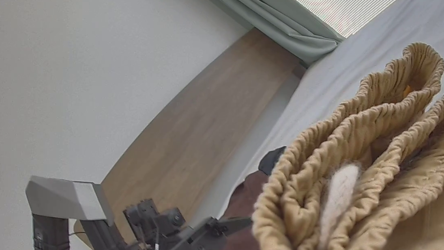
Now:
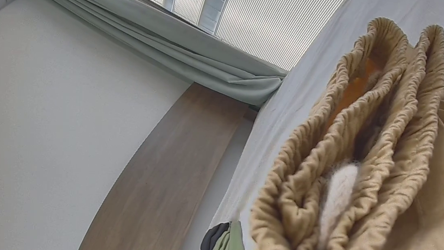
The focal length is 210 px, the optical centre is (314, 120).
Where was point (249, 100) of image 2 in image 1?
[303, 56]
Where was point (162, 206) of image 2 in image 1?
[210, 132]
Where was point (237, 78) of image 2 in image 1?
[296, 32]
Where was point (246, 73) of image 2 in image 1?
[306, 30]
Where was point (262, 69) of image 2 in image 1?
[321, 30]
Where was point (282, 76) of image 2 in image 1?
[338, 41]
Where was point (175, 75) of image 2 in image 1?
[237, 17]
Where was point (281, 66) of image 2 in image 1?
[339, 32]
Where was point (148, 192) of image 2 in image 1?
[199, 116]
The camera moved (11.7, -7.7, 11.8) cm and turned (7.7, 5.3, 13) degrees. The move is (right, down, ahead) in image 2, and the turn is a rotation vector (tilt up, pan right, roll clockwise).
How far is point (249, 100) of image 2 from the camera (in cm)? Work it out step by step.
In image 1: (303, 56)
Lens distortion: small
Without the rotation = (303, 56) rotated by (-7.7, -5.3, -13) degrees = (273, 91)
Shift in x = 273 - 249 = 24 px
Pixels from centre = 273 - 314 = -41 px
Depth = (focal length × move right - pixels from centre × move ahead) / shift = (210 × 11.7 - (-41) × 11.8) / 24 = (2457 - (-483.8)) / 24 = 2940.8 / 24 = 122.5 cm
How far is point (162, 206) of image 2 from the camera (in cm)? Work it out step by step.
In image 1: (210, 132)
Lens distortion: too large to triangulate
Estimated depth ≈ 74.8 cm
